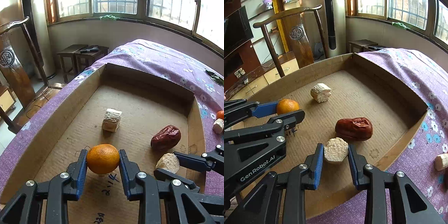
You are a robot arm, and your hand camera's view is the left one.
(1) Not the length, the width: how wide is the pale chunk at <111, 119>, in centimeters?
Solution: Approx. 2.1 cm
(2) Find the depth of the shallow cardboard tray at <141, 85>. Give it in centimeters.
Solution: Approx. 23.4 cm
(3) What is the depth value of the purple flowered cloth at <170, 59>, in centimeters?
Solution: Approx. 38.6 cm
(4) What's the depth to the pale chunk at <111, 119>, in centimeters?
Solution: Approx. 14.6 cm
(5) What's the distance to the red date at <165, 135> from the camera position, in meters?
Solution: Approx. 0.136 m
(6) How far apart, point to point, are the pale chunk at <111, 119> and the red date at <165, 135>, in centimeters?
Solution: Approx. 7.4 cm
